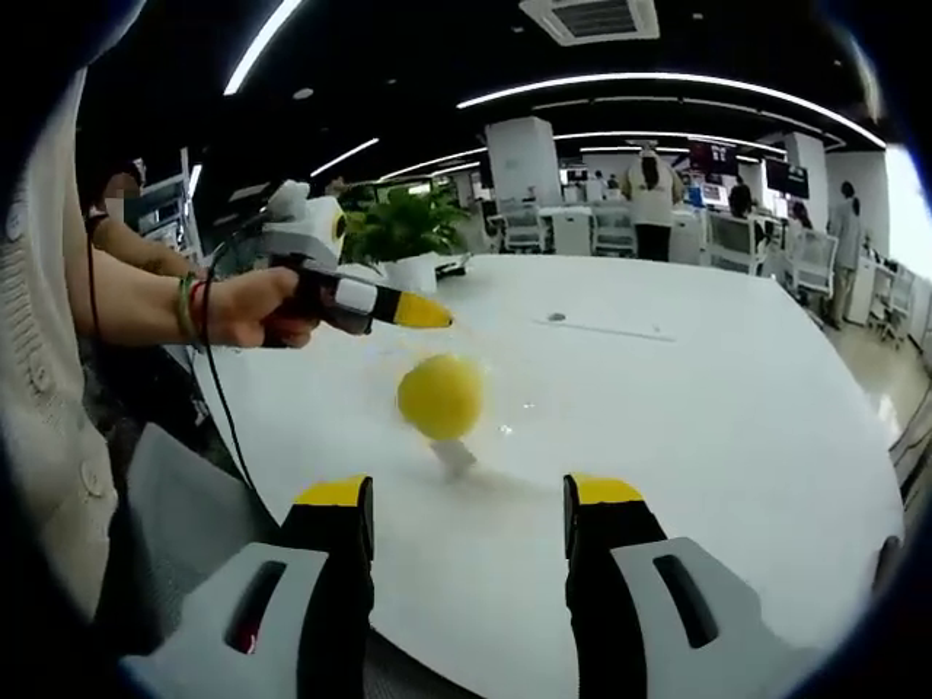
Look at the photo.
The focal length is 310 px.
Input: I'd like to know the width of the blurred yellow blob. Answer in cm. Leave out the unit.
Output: 7.8
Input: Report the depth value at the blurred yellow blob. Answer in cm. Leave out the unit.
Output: 26.1
